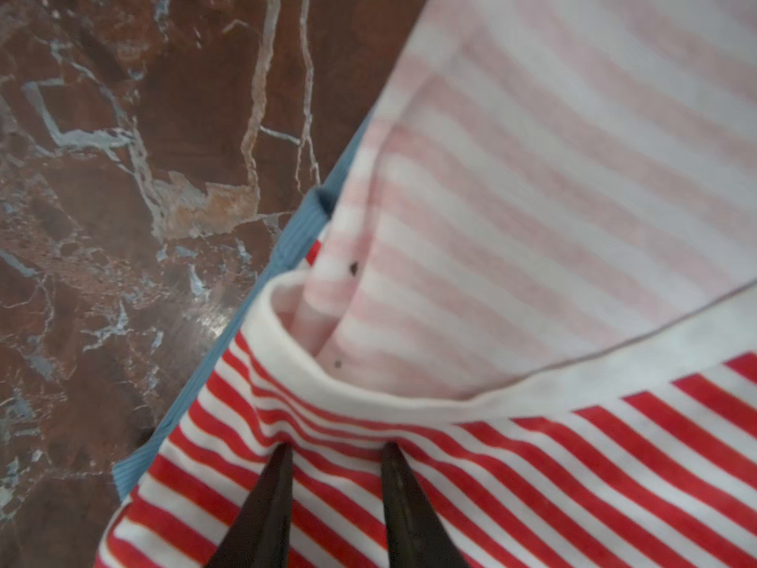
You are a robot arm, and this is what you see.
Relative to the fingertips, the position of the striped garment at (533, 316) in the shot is higher.
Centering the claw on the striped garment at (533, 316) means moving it 0.051 m to the right and 0.044 m up.
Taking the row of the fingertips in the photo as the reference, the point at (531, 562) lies below it.
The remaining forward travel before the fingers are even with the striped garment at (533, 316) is 0.007 m.
